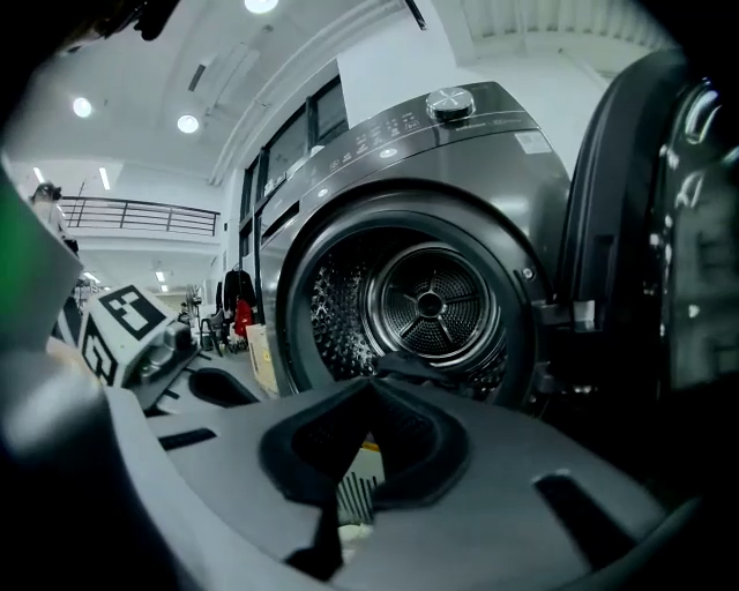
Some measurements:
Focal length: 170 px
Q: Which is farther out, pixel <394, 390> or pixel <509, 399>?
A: Pixel <509, 399>
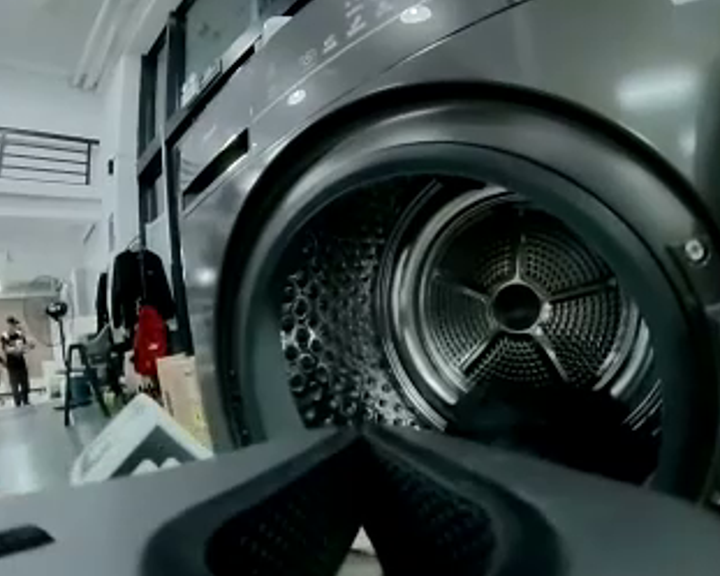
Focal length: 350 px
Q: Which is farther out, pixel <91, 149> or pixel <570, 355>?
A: Pixel <91, 149>
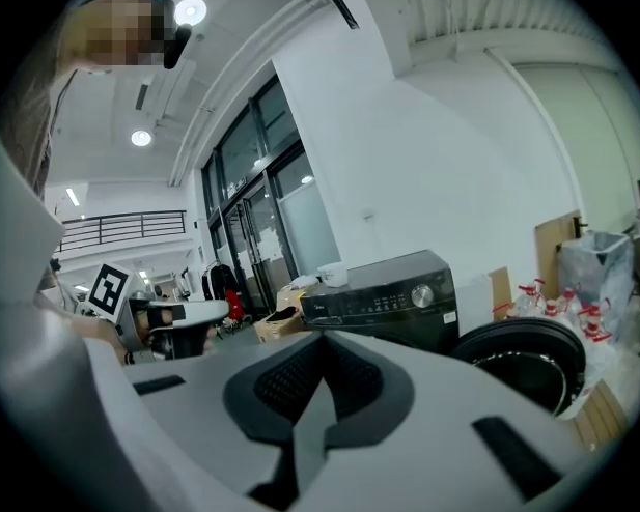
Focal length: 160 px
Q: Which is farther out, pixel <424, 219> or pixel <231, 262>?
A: Pixel <231, 262>
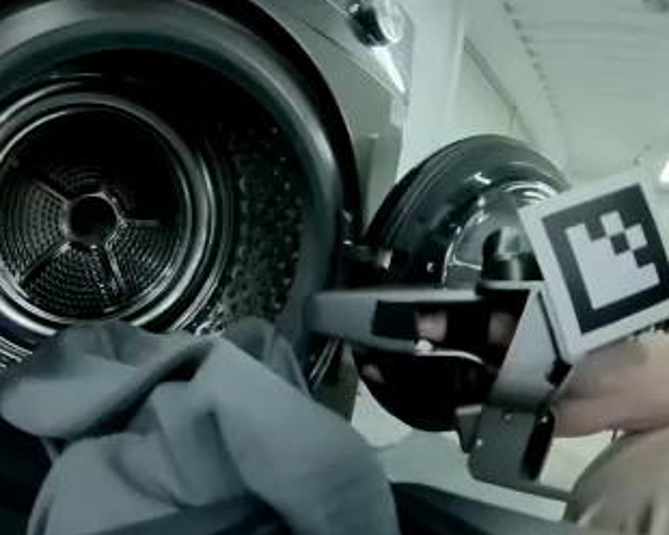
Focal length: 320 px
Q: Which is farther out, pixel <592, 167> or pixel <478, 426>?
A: Pixel <592, 167>
